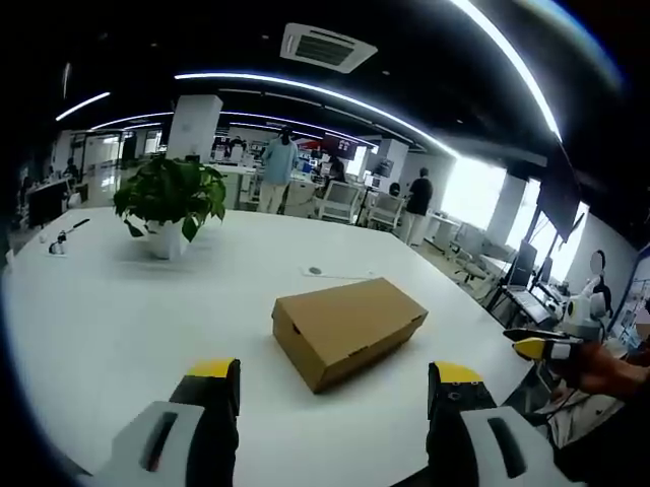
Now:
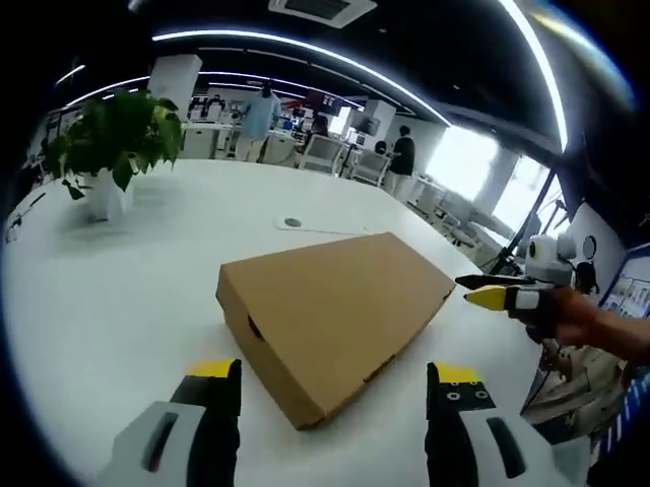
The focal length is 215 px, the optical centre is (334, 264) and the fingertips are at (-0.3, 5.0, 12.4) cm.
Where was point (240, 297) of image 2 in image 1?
[290, 315]
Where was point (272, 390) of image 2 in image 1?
[299, 366]
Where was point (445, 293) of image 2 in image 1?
[415, 316]
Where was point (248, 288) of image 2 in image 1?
[294, 311]
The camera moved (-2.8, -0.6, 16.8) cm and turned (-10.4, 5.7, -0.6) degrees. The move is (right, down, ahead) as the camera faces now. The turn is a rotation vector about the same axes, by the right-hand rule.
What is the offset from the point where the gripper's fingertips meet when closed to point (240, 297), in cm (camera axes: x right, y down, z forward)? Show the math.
Same point in image 1: (290, 315)
Lens distortion: too large to triangulate
Estimated depth ≈ 16.0 cm
Right of the camera ≈ -7.6 cm
Down from the camera ≈ 2.7 cm
Offset = (right, down, depth) − fingertips = (-7.6, 2.7, 16.0) − (-0.3, 5.0, 12.4) = (-7.3, -2.3, 3.6) cm
If I closed now, would that point be between the fingertips? no
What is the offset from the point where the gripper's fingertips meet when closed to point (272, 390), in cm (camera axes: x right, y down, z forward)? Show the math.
Same point in image 1: (299, 366)
Lens distortion: noticeable, but triangulation still works here
With the camera's turn undone = (299, 366) rotated by (10.4, -5.7, 0.6) degrees = (279, 323)
Shift in y = 323 − 390 = -67 px
Pixels from centre = 323 − 264 = 59 px
Depth = (focal length × move down − pixels from centre × move ahead) ÷ shift = (215 × (-0.6) − 59 × 16.8) ÷ (-67) = (-129 − 991.2) ÷ (-67) = -1120.2 ÷ (-67) = 16.7 cm
Right of the camera ≈ -5.7 cm
Down from the camera ≈ 11.6 cm
Offset = (right, down, depth) − fingertips = (-5.7, 11.6, 16.7) − (-0.3, 5.0, 12.4) = (-5.4, 6.6, 4.3) cm
If I closed now, would that point be between the fingertips? no
